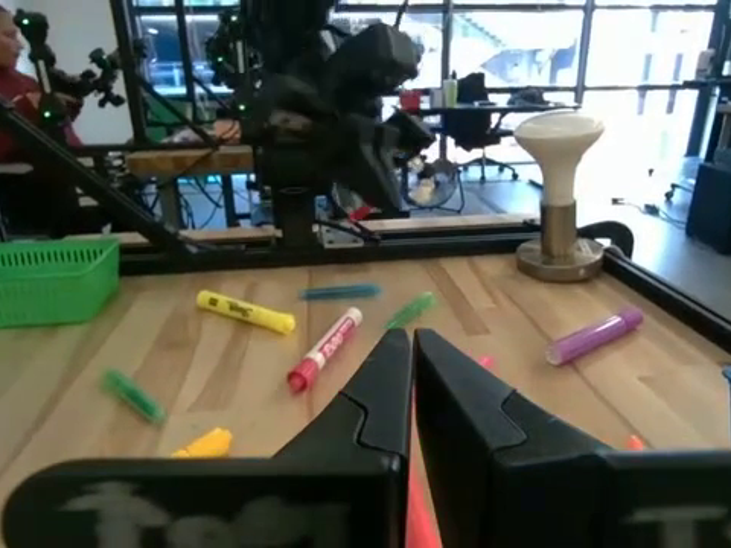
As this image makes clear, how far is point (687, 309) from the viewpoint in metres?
0.455

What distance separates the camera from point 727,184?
9.175ft

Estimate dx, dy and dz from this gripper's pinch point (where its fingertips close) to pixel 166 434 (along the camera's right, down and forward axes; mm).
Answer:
(-146, 91, 226)

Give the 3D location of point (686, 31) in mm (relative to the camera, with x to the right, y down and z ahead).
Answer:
(2561, -1938, 3863)

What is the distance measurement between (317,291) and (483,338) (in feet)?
0.630

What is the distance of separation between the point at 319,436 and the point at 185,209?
1.751 m

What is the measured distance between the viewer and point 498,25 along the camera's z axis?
12.800 ft

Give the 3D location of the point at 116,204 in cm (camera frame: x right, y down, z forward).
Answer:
(-28.9, -8.1, 57.6)

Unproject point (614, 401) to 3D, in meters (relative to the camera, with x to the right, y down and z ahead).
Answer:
(0.179, 0.092, 0.353)

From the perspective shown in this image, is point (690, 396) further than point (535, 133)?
No

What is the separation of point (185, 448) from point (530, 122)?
0.454 meters

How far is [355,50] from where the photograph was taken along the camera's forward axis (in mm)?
382

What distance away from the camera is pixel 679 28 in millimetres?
3859

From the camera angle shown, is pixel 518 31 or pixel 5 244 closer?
pixel 5 244

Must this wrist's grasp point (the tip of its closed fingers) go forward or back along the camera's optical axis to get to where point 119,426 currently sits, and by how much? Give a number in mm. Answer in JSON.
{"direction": "forward", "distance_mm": 236}

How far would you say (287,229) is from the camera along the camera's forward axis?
627 millimetres

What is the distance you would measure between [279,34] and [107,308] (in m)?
0.331

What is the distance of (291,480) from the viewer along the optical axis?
34 millimetres

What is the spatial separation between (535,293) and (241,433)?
13.38 inches

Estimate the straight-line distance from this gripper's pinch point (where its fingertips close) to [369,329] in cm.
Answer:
35.9

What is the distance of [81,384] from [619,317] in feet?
1.497

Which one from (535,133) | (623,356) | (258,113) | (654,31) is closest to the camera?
(258,113)

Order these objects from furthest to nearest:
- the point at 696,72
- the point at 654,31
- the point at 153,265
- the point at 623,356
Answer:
the point at 654,31 > the point at 696,72 > the point at 153,265 > the point at 623,356

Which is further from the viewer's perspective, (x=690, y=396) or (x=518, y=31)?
(x=518, y=31)

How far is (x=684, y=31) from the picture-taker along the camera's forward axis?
152.18 inches

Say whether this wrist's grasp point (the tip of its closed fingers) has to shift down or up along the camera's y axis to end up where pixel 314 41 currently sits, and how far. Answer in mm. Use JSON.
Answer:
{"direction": "up", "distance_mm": 205}

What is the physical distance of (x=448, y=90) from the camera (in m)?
3.571
